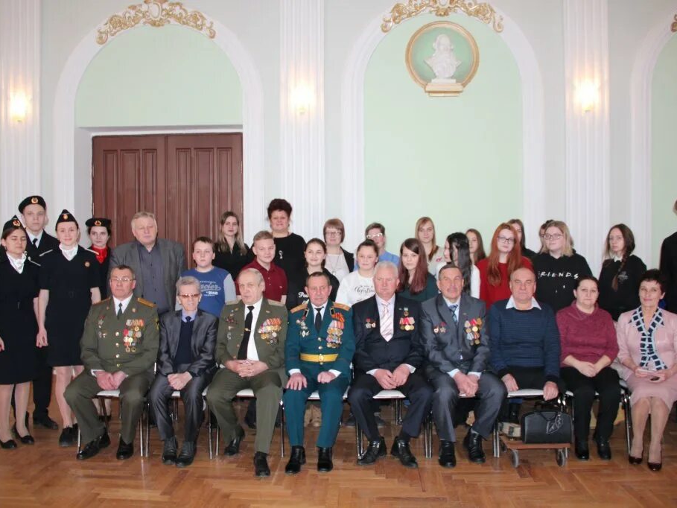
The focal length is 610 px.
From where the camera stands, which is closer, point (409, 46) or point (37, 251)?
point (37, 251)

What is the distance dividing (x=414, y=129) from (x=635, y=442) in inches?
141

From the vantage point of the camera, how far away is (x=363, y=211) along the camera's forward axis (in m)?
6.15

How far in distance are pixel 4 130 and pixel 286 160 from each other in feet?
9.89

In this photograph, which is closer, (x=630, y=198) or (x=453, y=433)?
(x=453, y=433)

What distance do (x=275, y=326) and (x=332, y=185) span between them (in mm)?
2379

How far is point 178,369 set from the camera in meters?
4.13

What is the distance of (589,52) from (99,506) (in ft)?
18.5

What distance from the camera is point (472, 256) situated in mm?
5506

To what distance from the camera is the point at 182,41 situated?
6.27m

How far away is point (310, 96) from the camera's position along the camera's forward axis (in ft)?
19.9

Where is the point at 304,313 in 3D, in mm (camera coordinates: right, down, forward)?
(-225, 398, 4084)

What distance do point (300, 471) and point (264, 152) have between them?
3.46m

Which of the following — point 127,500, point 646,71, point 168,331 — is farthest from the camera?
point 646,71

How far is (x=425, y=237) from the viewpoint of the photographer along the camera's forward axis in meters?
5.27

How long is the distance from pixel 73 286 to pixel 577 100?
4837mm

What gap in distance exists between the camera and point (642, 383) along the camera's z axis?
393 cm

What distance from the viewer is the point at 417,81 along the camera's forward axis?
6134 millimetres

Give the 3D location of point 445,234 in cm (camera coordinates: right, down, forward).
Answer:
(108, -20, 618)

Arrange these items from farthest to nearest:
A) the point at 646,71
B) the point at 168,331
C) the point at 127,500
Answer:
the point at 646,71 → the point at 168,331 → the point at 127,500

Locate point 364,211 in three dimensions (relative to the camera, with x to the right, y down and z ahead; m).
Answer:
(0.26, -0.43, 6.16)

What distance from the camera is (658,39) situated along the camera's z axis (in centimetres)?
594
